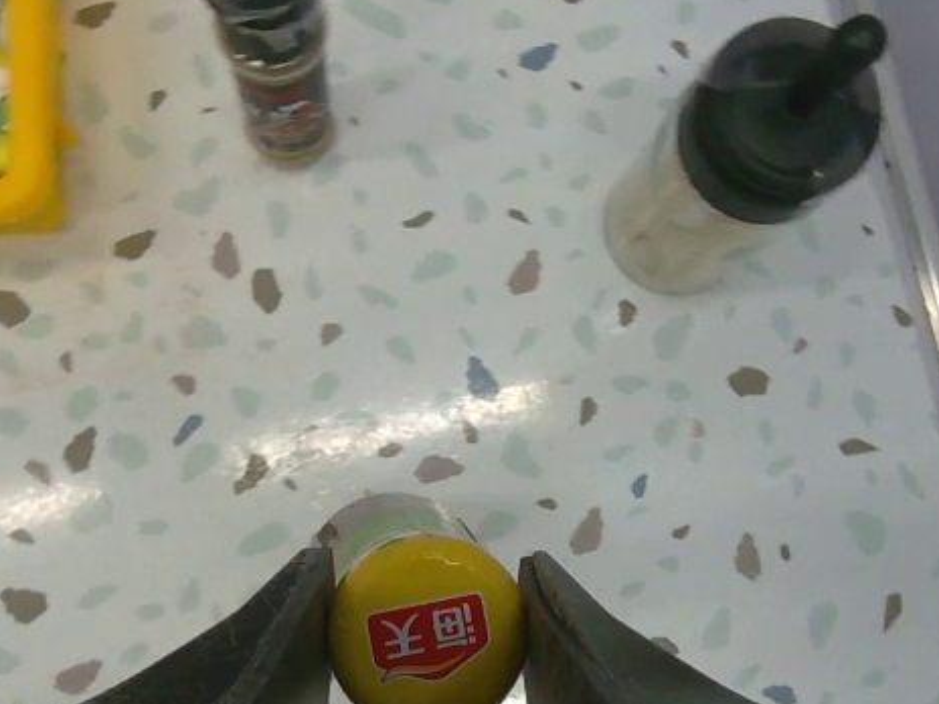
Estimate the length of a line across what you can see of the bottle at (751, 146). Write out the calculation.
Real size ≈ 5.7 cm
Endpoints: (697, 79), (805, 213)
Apparent size = √((805 − 697)² + (213 − 79)²) = 172 px
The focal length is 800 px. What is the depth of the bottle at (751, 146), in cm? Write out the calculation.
Depth = focal length × real size ÷ apparent size = 800 × 5.7 ÷ 172 = 26.5 cm
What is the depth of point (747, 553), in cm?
35.9
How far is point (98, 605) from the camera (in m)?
0.34
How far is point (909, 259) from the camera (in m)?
0.38
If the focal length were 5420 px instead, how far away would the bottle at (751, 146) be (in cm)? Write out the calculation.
Depth = focal length × real size ÷ apparent size = 5420 × 5.7 ÷ 172 = 179.6 cm
